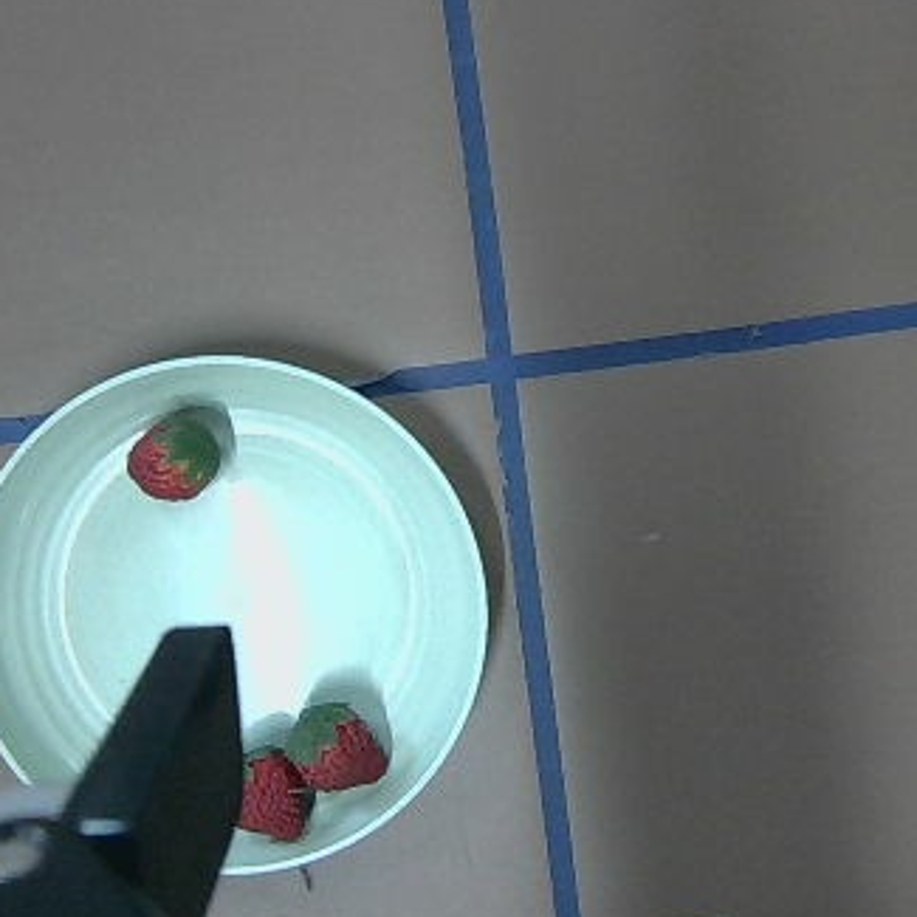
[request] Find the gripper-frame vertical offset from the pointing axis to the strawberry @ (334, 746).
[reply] 17.8 cm down
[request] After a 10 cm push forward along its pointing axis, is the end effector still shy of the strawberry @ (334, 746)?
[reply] yes
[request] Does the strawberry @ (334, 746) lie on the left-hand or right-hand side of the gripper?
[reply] left
